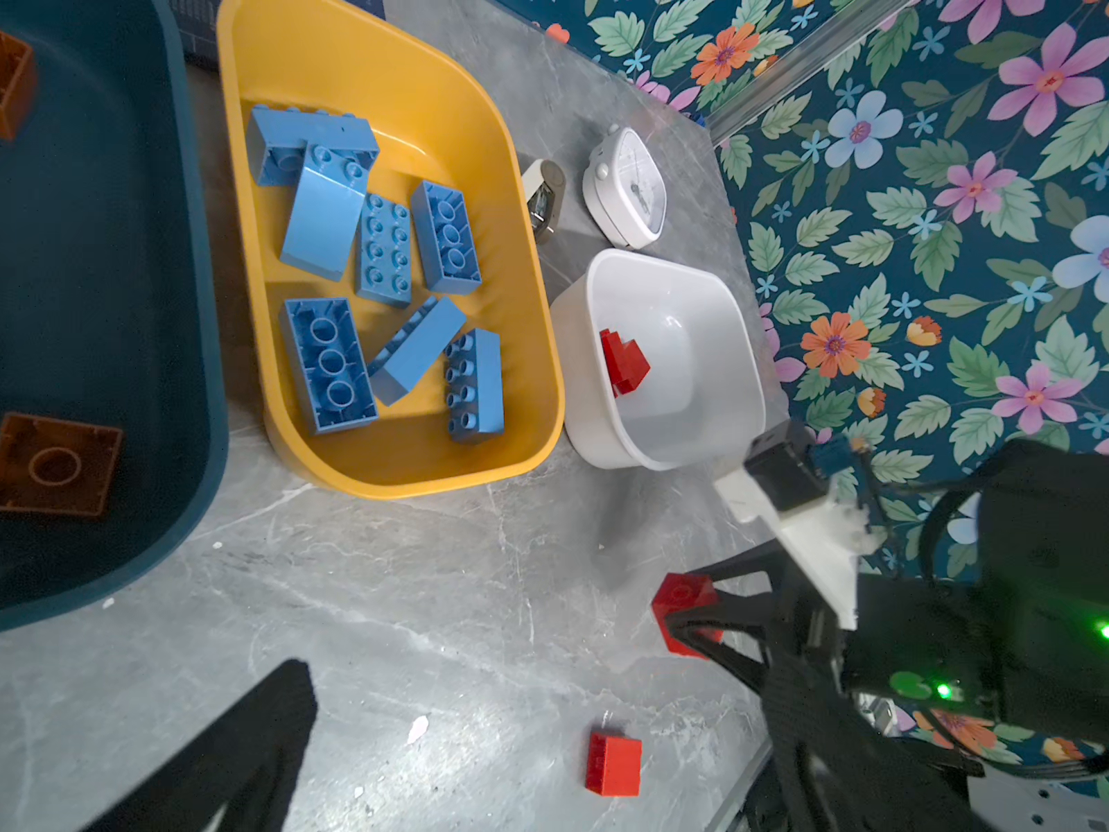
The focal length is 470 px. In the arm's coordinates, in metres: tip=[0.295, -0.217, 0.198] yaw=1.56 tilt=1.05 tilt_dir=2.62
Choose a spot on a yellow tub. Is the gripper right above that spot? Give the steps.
Yellow tub: pixel (338, 57)
Going straight down, the gripper lands at: (309, 645)
Offset right in the picture ~ -0.050 m (measured in the arm's xy plane; from this camera angle, the point appears right of the landing spot)
Offset up in the picture ~ 0.287 m
Picture right, in the arm's axes = (cos(yaw), sin(yaw)) = (cos(1.56), sin(1.56)) = (0.011, 1.000)
Picture up, in the arm's axes = (-sin(yaw), cos(yaw)) = (-1.000, 0.011)
Move = offset right * picture right + offset up * picture up = -0.050 * (0.011, 1.000) + 0.287 * (-1.000, 0.011) = (-0.288, -0.047) m
Goal = tip + move = (0.295, -0.217) + (-0.288, -0.047) = (0.007, -0.264) m
Distance to move = sqrt((-0.288)**2 + (-0.047)**2) = 0.292 m
Lined up (within 0.02 m)? 0.292 >= 0.02, so no
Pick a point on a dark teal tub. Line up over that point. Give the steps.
Dark teal tub: pixel (122, 324)
Going straight down, the gripper lands at: (309, 645)
Offset right in the picture ~ -0.101 m
Offset up in the picture ~ 0.125 m
Picture right, in the arm's axes = (cos(yaw), sin(yaw)) = (cos(1.56), sin(1.56)) = (0.011, 1.000)
Picture up, in the arm's axes = (-sin(yaw), cos(yaw)) = (-1.000, 0.011)
Move = offset right * picture right + offset up * picture up = -0.101 * (0.011, 1.000) + 0.125 * (-1.000, 0.011) = (-0.126, -0.100) m
Goal = tip + move = (0.295, -0.217) + (-0.126, -0.100) = (0.169, -0.317) m
Distance to move = sqrt((-0.126)**2 + (-0.100)**2) = 0.161 m
Already lined up (within 0.02 m)? 0.161 >= 0.02, so no
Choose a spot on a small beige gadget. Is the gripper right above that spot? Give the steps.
Small beige gadget: pixel (543, 194)
Going straight down, the gripper lands at: (309, 645)
Offset right in the picture ~ 0.118 m
Offset up in the picture ~ 0.321 m
Picture right, in the arm's axes = (cos(yaw), sin(yaw)) = (cos(1.56), sin(1.56)) = (0.011, 1.000)
Picture up, in the arm's axes = (-sin(yaw), cos(yaw)) = (-1.000, 0.011)
Move = offset right * picture right + offset up * picture up = 0.118 * (0.011, 1.000) + 0.321 * (-1.000, 0.011) = (-0.320, 0.122) m
Goal = tip + move = (0.295, -0.217) + (-0.320, 0.122) = (-0.025, -0.095) m
Distance to move = sqrt((-0.320)**2 + 0.122**2) = 0.342 m
Lined up (within 0.02 m)? 0.342 >= 0.02, so no
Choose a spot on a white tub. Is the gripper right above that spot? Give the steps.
White tub: pixel (696, 287)
Going straight down, the gripper lands at: (309, 645)
Offset right in the picture ~ 0.292 m
Offset up in the picture ~ 0.298 m
Picture right, in the arm's axes = (cos(yaw), sin(yaw)) = (cos(1.56), sin(1.56)) = (0.011, 1.000)
Picture up, in the arm's axes = (-sin(yaw), cos(yaw)) = (-1.000, 0.011)
Move = offset right * picture right + offset up * picture up = 0.292 * (0.011, 1.000) + 0.298 * (-1.000, 0.011) = (-0.295, 0.295) m
Goal = tip + move = (0.295, -0.217) + (-0.295, 0.295) = (0.000, 0.078) m
Distance to move = sqrt((-0.295)**2 + 0.295**2) = 0.417 m
Lined up (within 0.02 m)? 0.417 >= 0.02, so no
